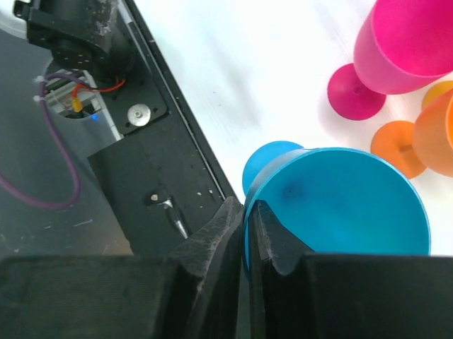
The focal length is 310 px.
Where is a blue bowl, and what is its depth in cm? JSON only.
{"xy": [341, 198], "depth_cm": 15.7}
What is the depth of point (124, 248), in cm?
38.4
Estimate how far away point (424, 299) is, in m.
0.03
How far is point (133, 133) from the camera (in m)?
0.39
